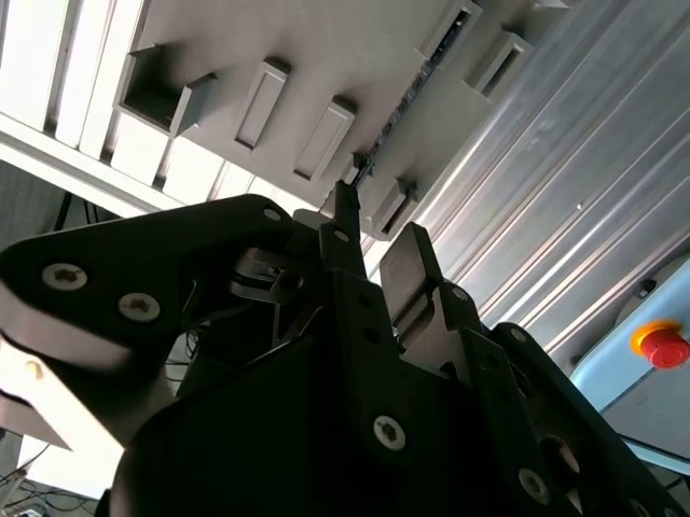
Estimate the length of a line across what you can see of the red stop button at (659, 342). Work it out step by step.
Physical size ≈ 3.6 cm
Edges: (659, 320), (659, 368)
Apparent size = 368 − 320 = 48 px
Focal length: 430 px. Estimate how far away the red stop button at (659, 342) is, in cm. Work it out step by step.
Depth = focal length × physical size / apparent size = 430 × 3.6 / 48 = 32.2 cm
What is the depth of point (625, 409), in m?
0.37
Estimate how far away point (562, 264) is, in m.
0.34
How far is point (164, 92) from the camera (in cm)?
27.4
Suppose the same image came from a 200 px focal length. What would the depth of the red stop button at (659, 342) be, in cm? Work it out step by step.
Depth = focal length × physical size / apparent size = 200 × 3.6 / 48 = 15.0 cm
